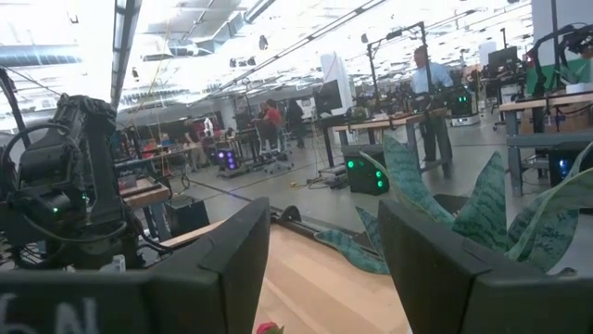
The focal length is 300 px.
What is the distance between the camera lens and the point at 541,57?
2673 millimetres

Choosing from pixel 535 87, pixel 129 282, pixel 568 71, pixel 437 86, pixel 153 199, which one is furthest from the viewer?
pixel 437 86

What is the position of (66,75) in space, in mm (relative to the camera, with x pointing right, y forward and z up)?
(-3454, 4495, 1343)

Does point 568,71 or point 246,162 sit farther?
point 246,162

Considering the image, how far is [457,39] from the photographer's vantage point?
164.48 inches

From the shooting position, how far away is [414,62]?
13.953 feet

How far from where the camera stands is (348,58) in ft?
15.49

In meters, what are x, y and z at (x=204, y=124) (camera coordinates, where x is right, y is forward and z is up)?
(-1.593, 5.255, 0.700)

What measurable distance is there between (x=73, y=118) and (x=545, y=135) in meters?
3.06

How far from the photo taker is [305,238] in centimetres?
70.4

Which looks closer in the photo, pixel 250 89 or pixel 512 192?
pixel 512 192

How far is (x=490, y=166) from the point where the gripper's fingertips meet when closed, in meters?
0.17

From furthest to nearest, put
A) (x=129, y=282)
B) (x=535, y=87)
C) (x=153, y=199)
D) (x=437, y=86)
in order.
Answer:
(x=437, y=86) > (x=535, y=87) > (x=153, y=199) > (x=129, y=282)

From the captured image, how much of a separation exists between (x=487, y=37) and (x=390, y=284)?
187.67 inches

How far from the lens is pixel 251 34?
5.13m

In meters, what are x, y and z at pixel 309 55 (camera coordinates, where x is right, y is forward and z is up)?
(0.238, 5.048, 1.837)

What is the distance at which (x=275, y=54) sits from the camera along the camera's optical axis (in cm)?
513.9

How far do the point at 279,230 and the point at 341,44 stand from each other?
14.673 ft

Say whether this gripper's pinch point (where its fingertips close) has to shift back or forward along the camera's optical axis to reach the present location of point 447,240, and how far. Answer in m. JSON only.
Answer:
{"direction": "back", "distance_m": 0.036}

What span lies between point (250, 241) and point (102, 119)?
740mm

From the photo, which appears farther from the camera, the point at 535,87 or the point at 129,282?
the point at 535,87

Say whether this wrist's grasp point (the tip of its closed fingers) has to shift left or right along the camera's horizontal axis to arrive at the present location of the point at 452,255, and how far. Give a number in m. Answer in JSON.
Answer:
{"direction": "right", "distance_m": 0.024}

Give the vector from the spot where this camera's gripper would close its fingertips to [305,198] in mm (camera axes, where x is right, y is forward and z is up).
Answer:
(120, 4023, -432)

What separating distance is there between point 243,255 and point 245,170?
5.43 metres

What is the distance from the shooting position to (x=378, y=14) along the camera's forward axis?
4.46 m

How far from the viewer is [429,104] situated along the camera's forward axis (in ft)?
11.88

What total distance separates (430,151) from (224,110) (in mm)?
3401
